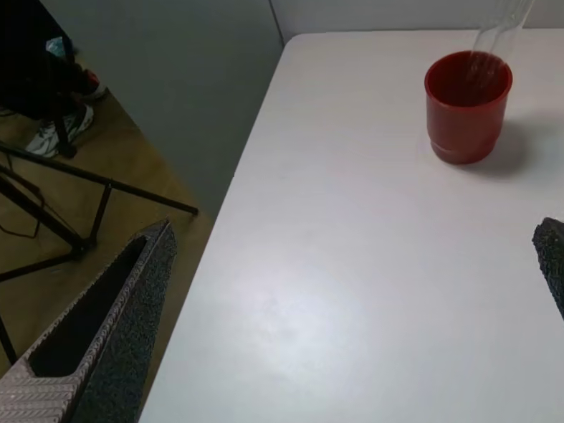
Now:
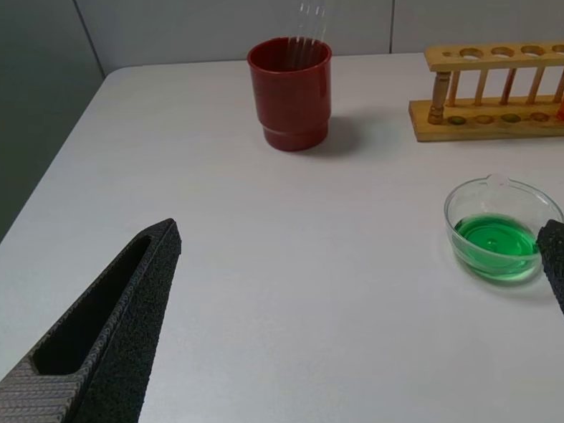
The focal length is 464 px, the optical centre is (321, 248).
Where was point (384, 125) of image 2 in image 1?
[557, 140]
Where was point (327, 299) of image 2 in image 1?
[467, 337]
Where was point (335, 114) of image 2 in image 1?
[506, 123]
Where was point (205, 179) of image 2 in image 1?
[371, 187]
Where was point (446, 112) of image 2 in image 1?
out of view
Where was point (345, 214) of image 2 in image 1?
[496, 248]
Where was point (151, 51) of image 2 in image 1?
[329, 19]
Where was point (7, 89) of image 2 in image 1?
[202, 48]
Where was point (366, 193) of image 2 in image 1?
[522, 227]
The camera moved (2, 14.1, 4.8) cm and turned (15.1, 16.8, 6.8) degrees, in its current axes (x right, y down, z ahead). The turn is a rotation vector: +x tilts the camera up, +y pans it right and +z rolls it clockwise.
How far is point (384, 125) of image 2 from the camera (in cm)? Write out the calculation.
In image 1: (557, 140)
Lens distortion: small
With the camera's turn undone = (557, 140) rotated by (-15.1, -16.8, -6.8) degrees = (394, 252)
Parallax in y = 252 - 125 = 127 px
Pixels from centre = 252 - 248 = 4 px
Depth = (focal length * move down - pixels from centre * move ahead) / parallax = (464 * 14.1 - 4 * 4.8) / 127 = (6542.4 - 19.2) / 127 = 6523.2 / 127 = 51.4 cm
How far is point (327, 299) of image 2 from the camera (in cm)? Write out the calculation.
In image 1: (467, 337)
Lens distortion: small
With the camera's turn undone = (467, 337) rotated by (-15.1, -16.8, -6.8) degrees = (349, 455)
Parallax in y = 455 - 299 = 156 px
Pixels from centre = 455 - 248 = 207 px
Depth = (focal length * move down - pixels from centre * move ahead) / parallax = (464 * 14.1 - 207 * 4.8) / 156 = (6542.4 - 993.6) / 156 = 5548.8 / 156 = 35.6 cm
